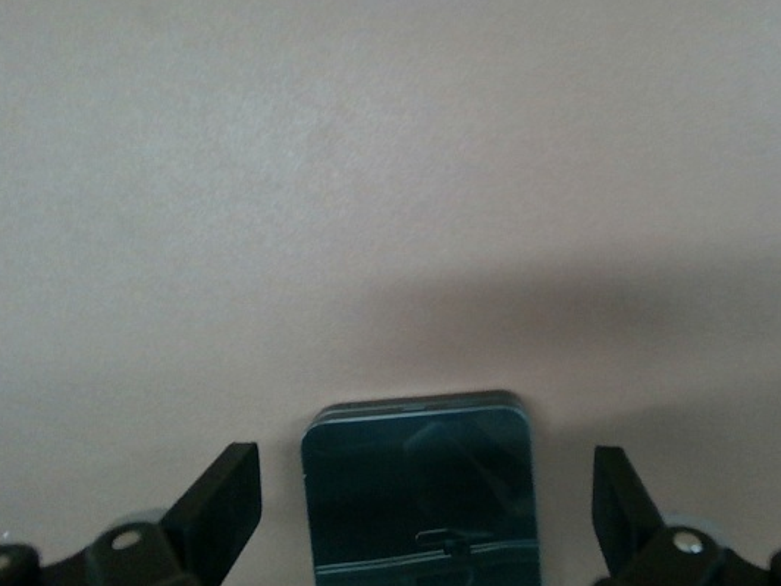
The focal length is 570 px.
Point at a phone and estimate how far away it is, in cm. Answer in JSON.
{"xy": [422, 482], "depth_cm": 17.5}
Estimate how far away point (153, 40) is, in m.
0.182
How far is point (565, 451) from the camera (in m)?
0.191
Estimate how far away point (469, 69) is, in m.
0.185
